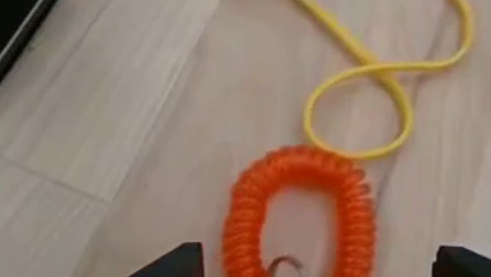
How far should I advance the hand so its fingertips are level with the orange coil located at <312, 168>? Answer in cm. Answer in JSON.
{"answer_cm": 2.5}
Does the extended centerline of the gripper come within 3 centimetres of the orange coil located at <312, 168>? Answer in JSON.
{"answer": true}
